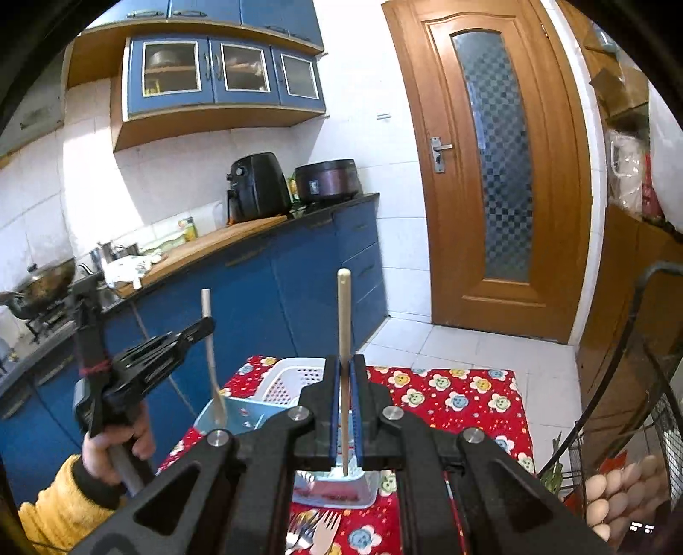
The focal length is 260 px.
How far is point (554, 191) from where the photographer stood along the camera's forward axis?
82.5 cm

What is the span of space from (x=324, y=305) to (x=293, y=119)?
108.7 cm

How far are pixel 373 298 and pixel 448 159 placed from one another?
0.872 metres

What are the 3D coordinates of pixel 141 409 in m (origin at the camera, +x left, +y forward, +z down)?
(0.186, 0.173, 0.104)

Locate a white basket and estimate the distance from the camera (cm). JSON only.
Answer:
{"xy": [295, 378], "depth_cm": 43.4}

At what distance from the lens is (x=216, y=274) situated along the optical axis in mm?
700

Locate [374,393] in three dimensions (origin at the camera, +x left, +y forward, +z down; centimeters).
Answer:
(-1.2, 9.0, 3.5)

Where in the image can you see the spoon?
[212,363]

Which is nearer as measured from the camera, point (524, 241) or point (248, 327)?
point (248, 327)

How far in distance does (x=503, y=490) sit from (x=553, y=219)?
4.345ft

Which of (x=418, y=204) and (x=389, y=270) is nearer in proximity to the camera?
(x=418, y=204)

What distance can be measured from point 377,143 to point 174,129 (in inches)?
40.14

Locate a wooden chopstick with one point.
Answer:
(344, 325)

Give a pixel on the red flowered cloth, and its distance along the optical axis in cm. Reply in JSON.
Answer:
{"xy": [453, 397], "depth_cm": 38.8}

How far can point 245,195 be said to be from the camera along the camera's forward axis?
97.6 cm

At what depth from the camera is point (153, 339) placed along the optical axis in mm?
237

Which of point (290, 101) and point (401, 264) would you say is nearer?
point (290, 101)

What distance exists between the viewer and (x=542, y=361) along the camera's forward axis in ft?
3.373

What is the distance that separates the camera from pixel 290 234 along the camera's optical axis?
923mm

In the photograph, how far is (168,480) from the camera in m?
0.043

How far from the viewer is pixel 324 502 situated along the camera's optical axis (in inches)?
9.96
